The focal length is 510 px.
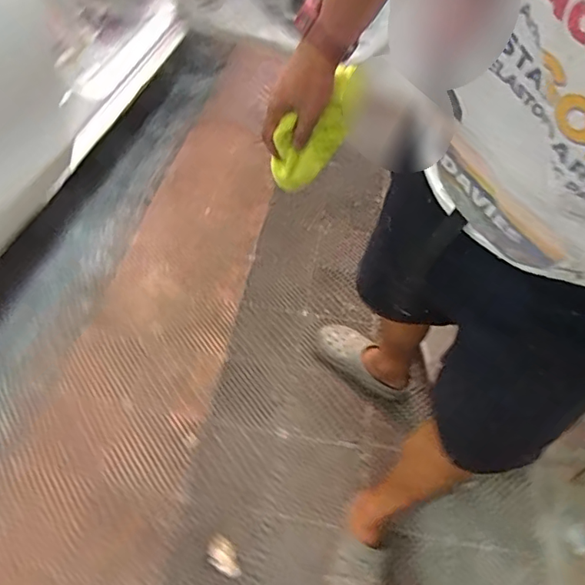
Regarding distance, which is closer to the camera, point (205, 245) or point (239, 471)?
point (239, 471)

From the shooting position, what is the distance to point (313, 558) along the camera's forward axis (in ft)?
3.461

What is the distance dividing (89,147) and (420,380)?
118.7 cm

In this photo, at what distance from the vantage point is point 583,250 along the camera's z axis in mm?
342

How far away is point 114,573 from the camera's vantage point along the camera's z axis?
1.017m

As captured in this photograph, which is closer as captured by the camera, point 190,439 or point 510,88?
point 510,88

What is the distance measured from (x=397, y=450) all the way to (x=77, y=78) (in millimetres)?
1490

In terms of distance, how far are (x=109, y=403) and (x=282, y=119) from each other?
34.67 inches

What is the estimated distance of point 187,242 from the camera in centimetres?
168.8

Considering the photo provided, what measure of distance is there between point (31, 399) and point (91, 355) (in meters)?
0.177

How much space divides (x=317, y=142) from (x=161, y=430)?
839 mm

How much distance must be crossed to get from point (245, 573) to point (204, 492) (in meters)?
0.201

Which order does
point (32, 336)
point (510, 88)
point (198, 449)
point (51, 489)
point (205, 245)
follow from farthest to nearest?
point (205, 245)
point (32, 336)
point (198, 449)
point (51, 489)
point (510, 88)

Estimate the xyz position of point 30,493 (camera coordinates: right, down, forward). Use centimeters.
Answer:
(-58.0, 44.5, 108.6)

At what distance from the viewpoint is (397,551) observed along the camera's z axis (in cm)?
109.5

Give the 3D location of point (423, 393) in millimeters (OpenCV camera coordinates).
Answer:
(342, 264, 1334)

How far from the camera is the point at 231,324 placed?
1494 millimetres

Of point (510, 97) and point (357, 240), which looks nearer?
point (510, 97)

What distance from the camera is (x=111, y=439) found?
1.194 meters

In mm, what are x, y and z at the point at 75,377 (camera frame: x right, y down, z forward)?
(-555, 219, 1279)

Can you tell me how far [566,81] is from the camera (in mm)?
262

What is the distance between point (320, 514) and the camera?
112.7cm

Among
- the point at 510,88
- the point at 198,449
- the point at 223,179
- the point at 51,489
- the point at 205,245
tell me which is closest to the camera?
the point at 510,88
